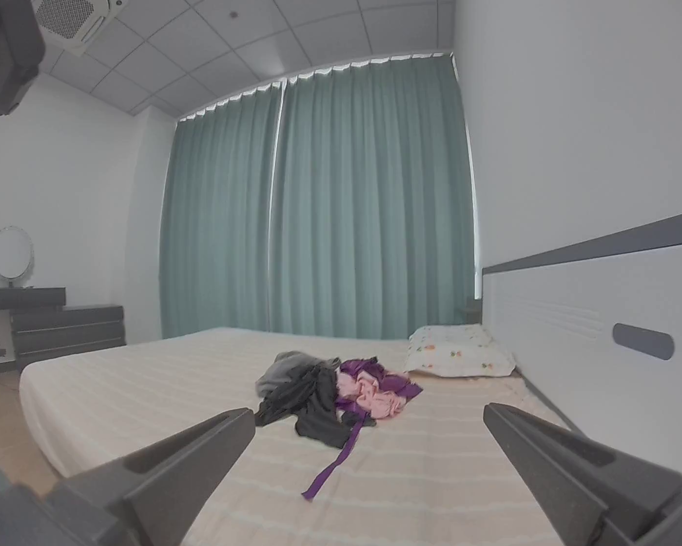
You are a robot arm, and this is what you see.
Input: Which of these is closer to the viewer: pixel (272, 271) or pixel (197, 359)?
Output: pixel (197, 359)
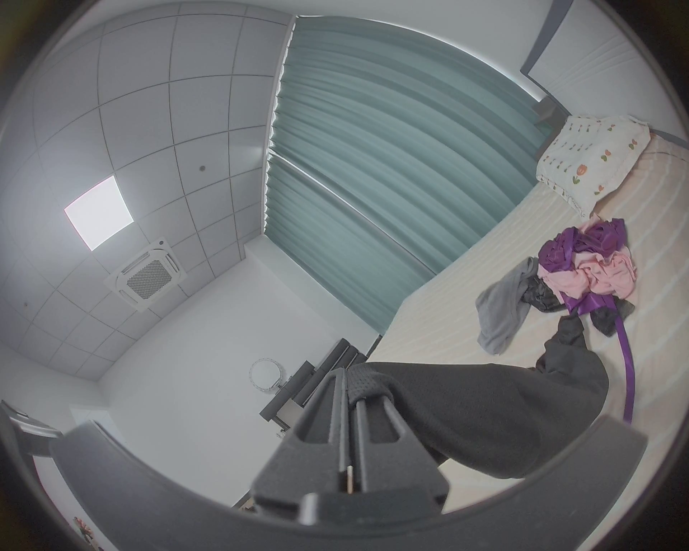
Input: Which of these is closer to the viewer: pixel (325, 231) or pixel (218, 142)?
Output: pixel (218, 142)
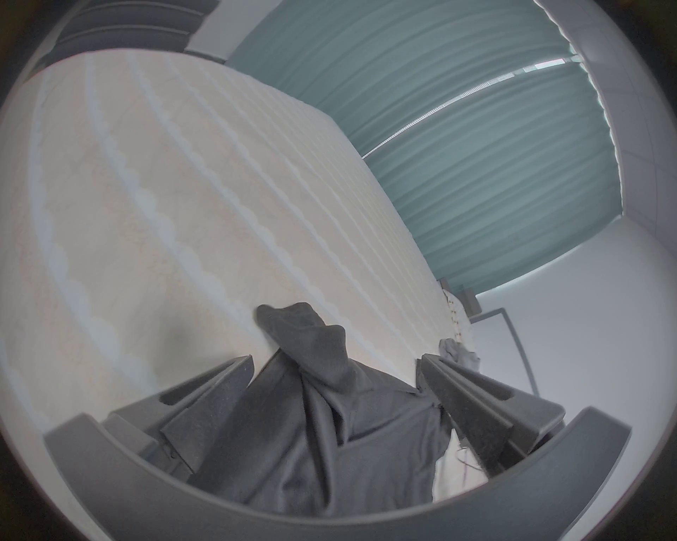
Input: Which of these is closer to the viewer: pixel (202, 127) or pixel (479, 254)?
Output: pixel (202, 127)
